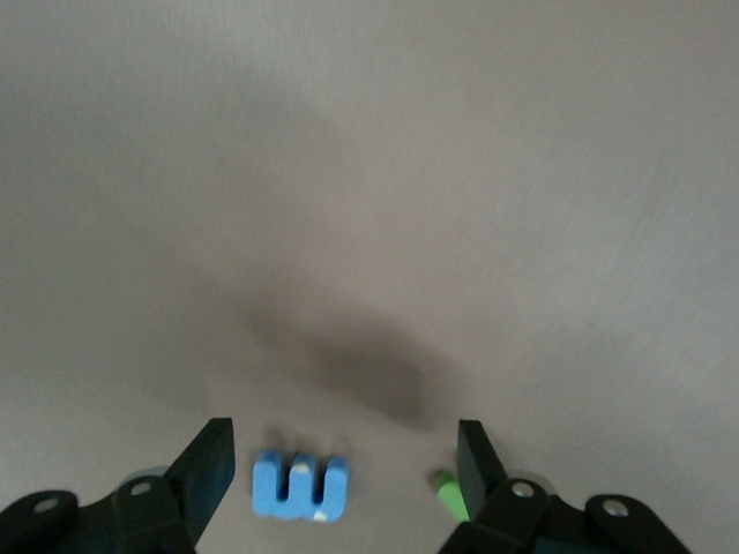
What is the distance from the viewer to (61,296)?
0.166 meters

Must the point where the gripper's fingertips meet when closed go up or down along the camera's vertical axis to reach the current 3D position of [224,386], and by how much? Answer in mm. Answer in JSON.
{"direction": "up", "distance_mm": 22}

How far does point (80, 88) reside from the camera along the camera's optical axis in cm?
15.2

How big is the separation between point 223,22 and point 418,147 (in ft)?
0.251

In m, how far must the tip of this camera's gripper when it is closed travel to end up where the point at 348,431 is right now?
0.009

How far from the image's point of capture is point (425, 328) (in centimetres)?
16.4

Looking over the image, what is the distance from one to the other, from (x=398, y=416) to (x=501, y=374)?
0.042m

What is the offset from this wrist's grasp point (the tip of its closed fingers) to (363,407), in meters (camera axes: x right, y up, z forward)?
(0.007, 0.014, 0.006)

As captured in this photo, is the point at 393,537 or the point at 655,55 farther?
the point at 393,537

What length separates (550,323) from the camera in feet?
0.530

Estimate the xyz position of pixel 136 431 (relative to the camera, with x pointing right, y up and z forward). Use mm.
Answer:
(-93, -59, 175)

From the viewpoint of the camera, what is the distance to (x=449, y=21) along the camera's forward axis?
0.144 metres

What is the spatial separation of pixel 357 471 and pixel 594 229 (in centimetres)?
12.6

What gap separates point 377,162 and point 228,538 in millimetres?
162

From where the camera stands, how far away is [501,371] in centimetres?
16.6

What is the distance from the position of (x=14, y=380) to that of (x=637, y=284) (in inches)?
9.33

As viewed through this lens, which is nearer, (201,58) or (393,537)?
(201,58)

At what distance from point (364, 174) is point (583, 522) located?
0.118 m

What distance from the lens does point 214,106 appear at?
15.2cm

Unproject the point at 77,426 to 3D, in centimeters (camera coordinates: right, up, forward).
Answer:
(-11.7, -5.7, 17.6)

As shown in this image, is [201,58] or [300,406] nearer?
[201,58]

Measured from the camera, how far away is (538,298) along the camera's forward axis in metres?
0.160

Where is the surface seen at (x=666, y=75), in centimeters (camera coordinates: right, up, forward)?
(9.6, 6.7, 14.5)

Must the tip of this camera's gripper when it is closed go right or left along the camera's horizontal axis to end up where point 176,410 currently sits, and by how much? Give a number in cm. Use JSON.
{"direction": "left", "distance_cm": 6.6}

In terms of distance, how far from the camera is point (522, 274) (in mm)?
159
